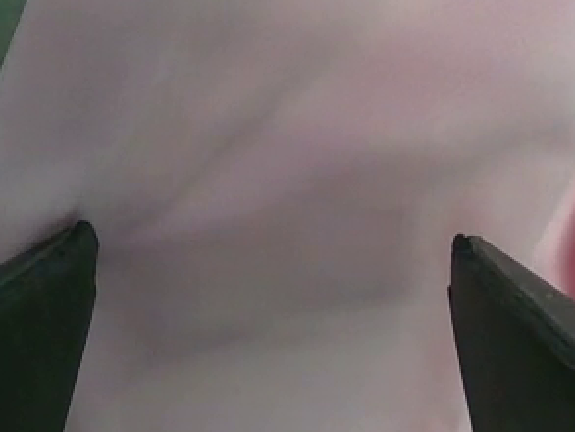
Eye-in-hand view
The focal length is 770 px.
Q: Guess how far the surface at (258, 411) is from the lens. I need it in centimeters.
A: 19.0
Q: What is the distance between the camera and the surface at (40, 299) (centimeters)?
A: 12.2
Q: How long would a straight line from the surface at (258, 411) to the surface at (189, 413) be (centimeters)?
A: 1.8
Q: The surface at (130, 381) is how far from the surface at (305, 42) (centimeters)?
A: 8.3
